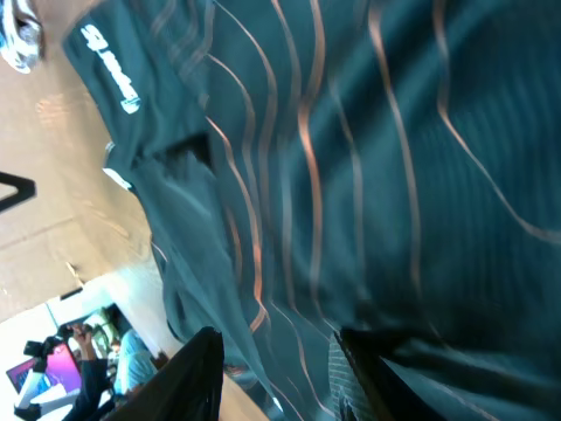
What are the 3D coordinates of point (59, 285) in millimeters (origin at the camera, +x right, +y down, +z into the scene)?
(-496, 169, 836)

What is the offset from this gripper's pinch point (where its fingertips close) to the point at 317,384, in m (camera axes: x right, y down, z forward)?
(0.015, 0.028, 0.042)

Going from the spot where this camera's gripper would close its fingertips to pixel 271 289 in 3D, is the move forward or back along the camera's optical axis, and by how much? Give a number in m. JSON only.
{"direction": "forward", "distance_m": 0.041}

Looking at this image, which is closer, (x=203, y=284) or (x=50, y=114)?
(x=203, y=284)

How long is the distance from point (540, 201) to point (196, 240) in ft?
0.577

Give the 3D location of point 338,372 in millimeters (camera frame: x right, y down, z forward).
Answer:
(14, 40, 93)

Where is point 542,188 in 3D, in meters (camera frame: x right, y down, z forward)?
(0.046, -0.004, 0.067)

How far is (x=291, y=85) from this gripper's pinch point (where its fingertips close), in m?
0.070

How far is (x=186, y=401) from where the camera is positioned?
0.219 feet

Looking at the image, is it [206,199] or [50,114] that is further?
[50,114]

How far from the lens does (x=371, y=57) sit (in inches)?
3.23

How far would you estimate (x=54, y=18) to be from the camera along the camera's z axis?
0.353 metres

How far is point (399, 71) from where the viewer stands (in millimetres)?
79

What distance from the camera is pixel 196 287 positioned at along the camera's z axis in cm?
23.6

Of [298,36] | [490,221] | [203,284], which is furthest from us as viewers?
[203,284]

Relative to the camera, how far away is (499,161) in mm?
71

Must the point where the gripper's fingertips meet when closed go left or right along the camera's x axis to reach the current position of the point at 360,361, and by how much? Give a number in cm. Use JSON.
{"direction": "right", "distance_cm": 1.7}

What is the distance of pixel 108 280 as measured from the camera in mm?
738

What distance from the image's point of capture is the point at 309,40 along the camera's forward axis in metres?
0.097

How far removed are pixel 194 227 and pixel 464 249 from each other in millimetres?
159

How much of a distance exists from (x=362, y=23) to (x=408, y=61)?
14 mm

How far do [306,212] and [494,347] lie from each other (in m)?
0.056

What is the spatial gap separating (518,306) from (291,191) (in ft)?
0.203

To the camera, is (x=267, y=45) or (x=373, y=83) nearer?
(x=373, y=83)

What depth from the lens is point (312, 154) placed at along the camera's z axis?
10.2 centimetres

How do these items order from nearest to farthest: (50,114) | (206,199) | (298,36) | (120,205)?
(298,36) → (206,199) → (120,205) → (50,114)

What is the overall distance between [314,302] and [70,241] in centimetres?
86.8
